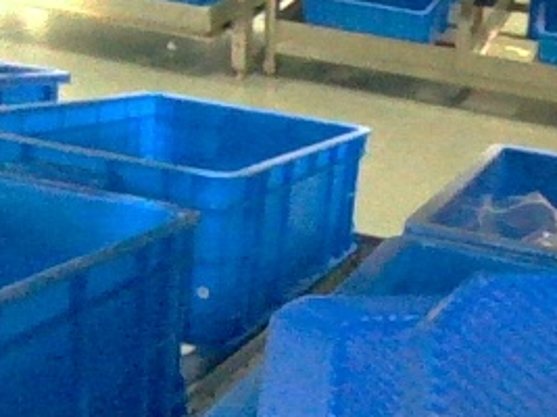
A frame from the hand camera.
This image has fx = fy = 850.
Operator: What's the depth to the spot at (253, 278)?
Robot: 79.9 cm, roughly.
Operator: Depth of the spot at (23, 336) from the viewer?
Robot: Looks like 44.5 cm.
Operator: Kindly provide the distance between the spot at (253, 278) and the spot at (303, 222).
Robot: ~13.5 cm
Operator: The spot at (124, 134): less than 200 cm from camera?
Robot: Yes.
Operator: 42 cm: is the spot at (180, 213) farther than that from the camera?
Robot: Yes.
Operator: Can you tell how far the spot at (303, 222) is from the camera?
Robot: Looks like 91.5 cm.
